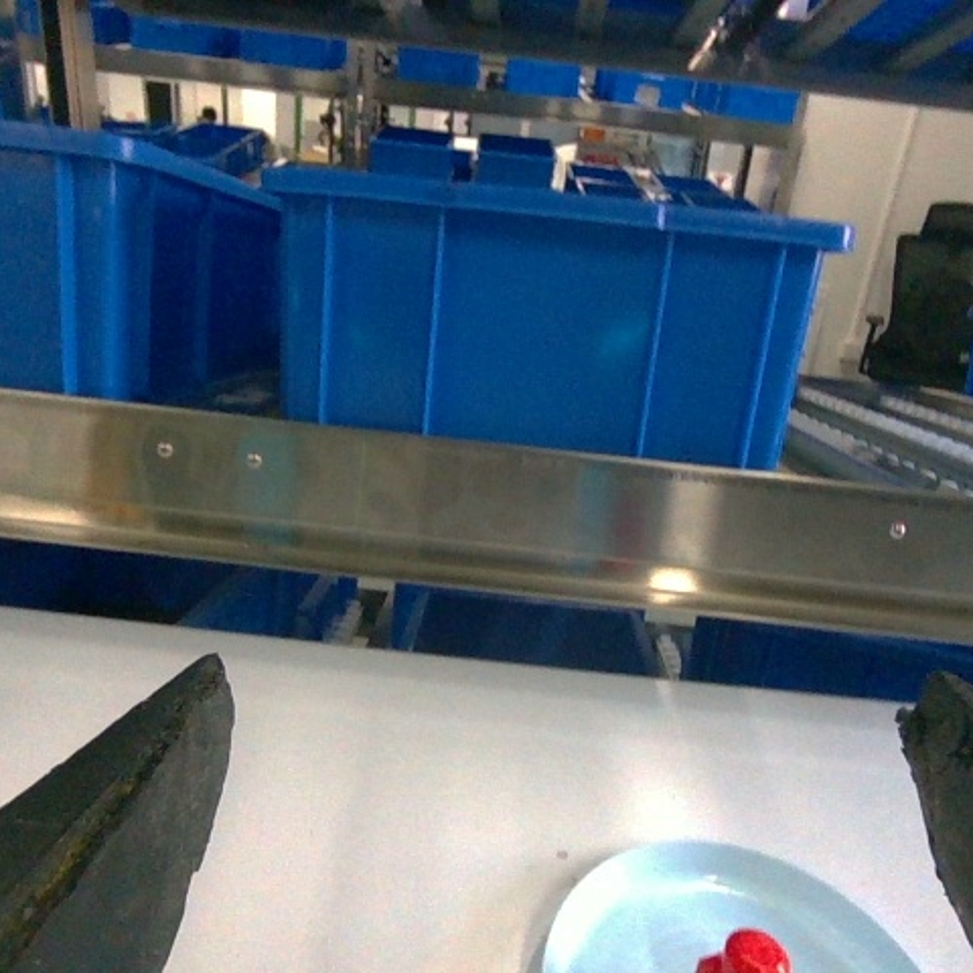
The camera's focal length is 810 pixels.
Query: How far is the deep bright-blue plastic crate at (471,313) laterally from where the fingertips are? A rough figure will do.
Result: Left 0.03 m.
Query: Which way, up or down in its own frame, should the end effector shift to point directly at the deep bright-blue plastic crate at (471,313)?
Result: Down.
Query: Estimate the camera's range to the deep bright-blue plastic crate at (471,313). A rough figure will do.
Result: 0.49 m.
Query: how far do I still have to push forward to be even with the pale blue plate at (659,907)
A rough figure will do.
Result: 0.18 m.
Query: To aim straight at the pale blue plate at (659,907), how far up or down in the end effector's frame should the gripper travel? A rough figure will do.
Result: Down 0.31 m.
